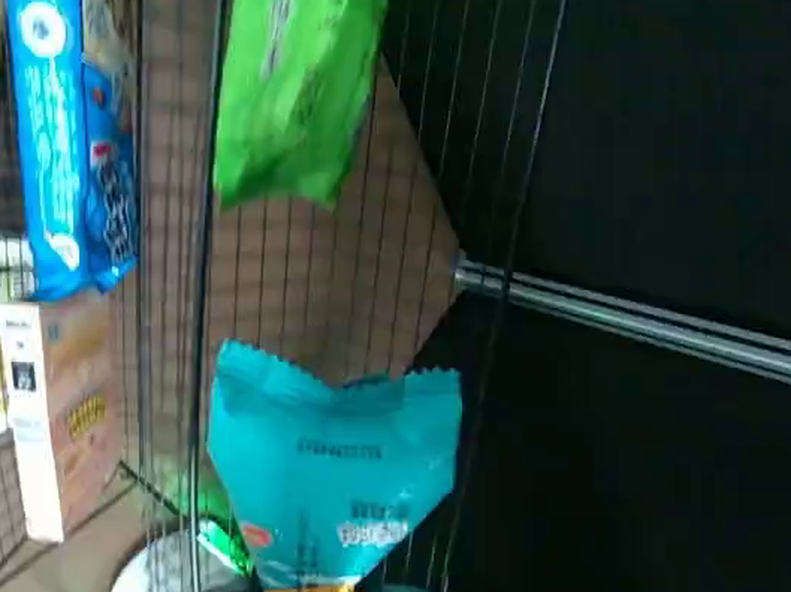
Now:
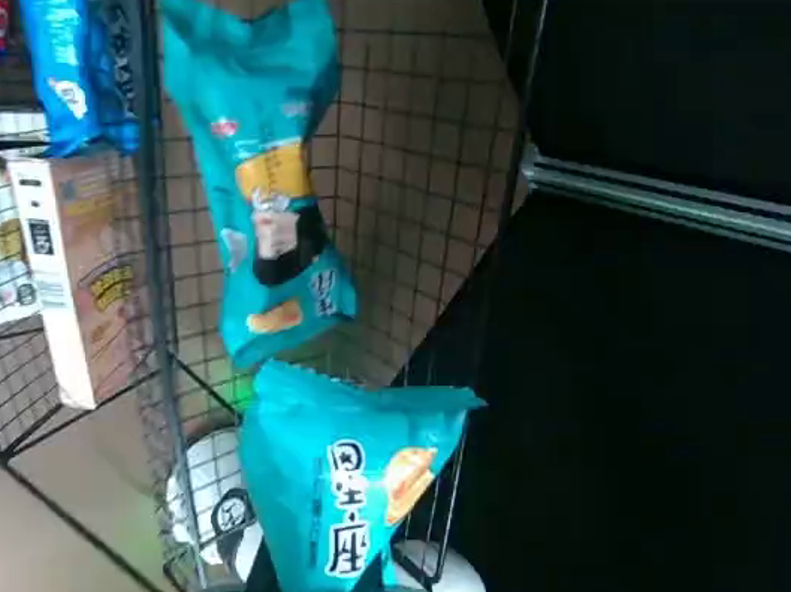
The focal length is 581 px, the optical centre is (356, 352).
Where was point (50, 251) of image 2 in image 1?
[31, 389]
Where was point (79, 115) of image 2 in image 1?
[73, 267]
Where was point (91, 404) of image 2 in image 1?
[59, 537]
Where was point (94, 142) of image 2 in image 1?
[81, 286]
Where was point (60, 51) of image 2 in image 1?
[57, 209]
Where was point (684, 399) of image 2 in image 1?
[609, 490]
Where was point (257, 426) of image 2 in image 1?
moved
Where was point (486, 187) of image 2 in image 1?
[421, 290]
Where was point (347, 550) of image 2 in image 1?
moved
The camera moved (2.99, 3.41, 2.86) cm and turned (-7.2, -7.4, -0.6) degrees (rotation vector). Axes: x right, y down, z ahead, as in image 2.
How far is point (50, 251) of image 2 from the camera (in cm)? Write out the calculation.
Same point in image 1: (31, 389)
Lens distortion: small
With the camera's turn undone = (31, 389) rotated by (7.2, 7.4, 0.6) degrees = (123, 313)
Disparity in x = 123 - 50 = 73 px
Pixels from centre = 123 - 356 = -233 px
Depth = (focal length * move right - pixels from centre * move ahead) / disparity = (581 * 2.99 - (-233) * 2.86) / 73 = (1737.19 - (-666.38)) / 73 = 2403.57 / 73 = 32.9 cm
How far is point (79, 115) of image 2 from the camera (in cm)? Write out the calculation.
Same point in image 1: (73, 267)
Lens distortion: small
With the camera's turn undone = (73, 267) rotated by (7.2, 7.4, 0.6) degrees = (156, 195)
Disparity in y = 195 - 115 = 80 px
Pixels from centre = 195 - 352 = -157 px
Depth = (focal length * move down - pixels from centre * move ahead) / disparity = (581 * 3.41 - (-157) * 2.86) / 80 = (1981.21 - (-449.02)) / 80 = 2430.23 / 80 = 30.4 cm
